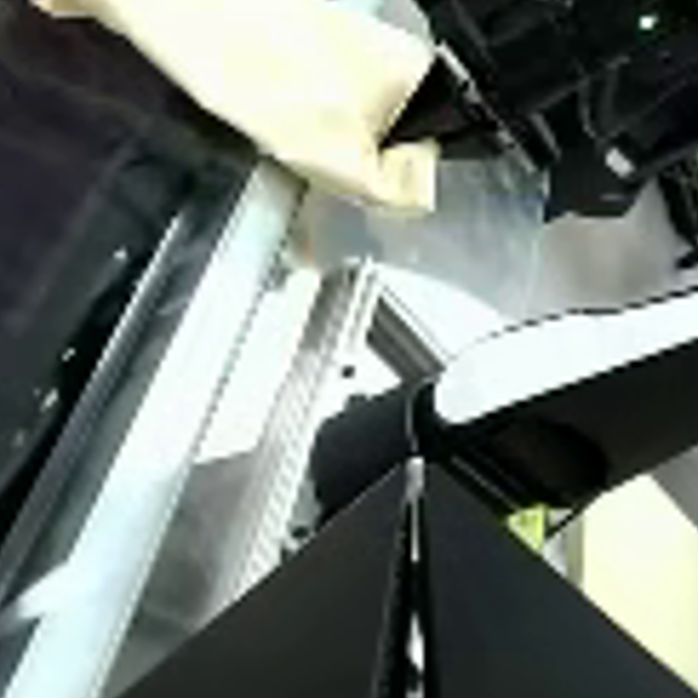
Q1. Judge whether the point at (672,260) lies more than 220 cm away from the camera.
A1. Yes.

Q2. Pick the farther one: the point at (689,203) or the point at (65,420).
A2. point at (689,203)

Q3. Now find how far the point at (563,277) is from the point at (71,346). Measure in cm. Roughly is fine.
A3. 238

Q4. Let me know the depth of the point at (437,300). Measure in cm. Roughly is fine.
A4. 98

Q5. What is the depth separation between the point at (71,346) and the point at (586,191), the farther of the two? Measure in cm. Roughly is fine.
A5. 130

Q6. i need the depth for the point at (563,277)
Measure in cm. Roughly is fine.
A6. 299

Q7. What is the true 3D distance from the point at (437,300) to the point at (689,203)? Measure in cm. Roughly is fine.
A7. 291

